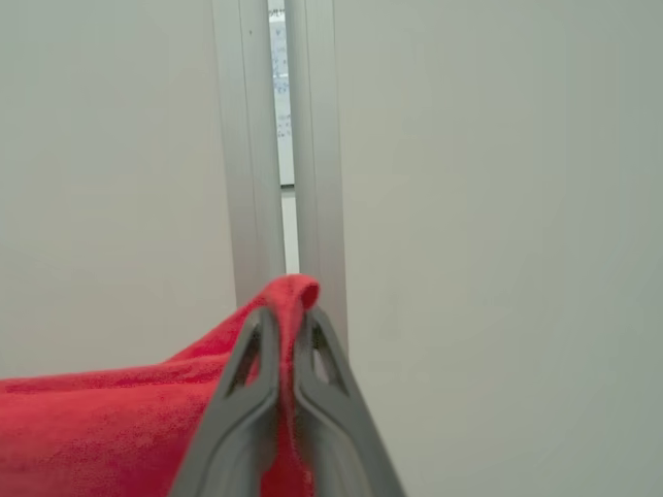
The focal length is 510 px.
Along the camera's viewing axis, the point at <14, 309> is 364 millimetres out.
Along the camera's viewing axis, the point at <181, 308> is 367 millimetres out.
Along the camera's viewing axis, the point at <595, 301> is 364 millimetres out.
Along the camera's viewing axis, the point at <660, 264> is 361 millimetres out.
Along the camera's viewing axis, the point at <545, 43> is 352 millimetres out.
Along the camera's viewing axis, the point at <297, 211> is 365 millimetres out.
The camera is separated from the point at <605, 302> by 364 millimetres.
